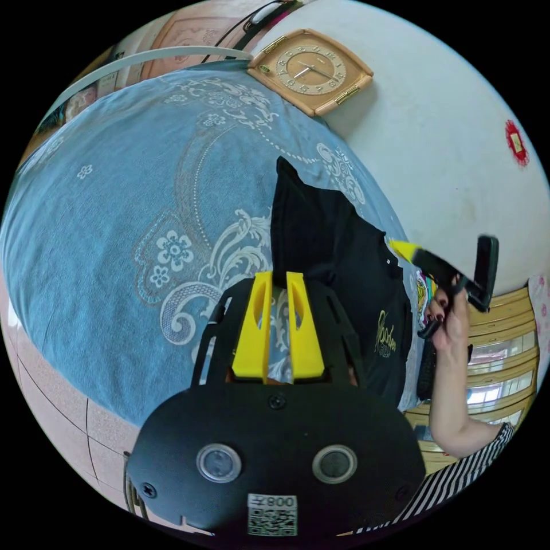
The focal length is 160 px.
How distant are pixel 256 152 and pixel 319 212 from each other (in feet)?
0.660

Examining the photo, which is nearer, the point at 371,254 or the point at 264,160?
the point at 264,160

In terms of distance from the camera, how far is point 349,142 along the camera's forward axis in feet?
1.999

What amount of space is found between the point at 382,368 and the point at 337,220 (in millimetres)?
487

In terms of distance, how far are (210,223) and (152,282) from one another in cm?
11.4

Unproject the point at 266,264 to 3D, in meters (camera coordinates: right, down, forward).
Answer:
(-0.017, -0.025, 0.255)

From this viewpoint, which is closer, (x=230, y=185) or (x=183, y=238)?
(x=183, y=238)

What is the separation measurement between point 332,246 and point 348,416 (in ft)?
1.128

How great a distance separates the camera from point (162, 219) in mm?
171

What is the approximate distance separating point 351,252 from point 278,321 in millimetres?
278

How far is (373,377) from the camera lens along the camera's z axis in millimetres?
387

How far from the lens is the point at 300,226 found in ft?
0.993

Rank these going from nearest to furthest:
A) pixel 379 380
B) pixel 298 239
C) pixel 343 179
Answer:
pixel 298 239 < pixel 379 380 < pixel 343 179

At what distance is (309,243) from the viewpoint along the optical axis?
0.307 meters

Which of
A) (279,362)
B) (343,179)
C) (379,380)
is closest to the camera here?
(279,362)

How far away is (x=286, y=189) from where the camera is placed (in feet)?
0.979

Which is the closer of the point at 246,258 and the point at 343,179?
the point at 246,258

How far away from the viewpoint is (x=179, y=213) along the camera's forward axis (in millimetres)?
185

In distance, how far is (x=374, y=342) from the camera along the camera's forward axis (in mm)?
402

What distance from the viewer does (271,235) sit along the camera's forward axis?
0.877 ft

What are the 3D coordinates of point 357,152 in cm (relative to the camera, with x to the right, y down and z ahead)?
(42.7, -67.7, 63.0)

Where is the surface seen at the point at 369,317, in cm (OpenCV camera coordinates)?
(25.6, 10.3, 39.6)

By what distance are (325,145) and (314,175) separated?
0.890 feet
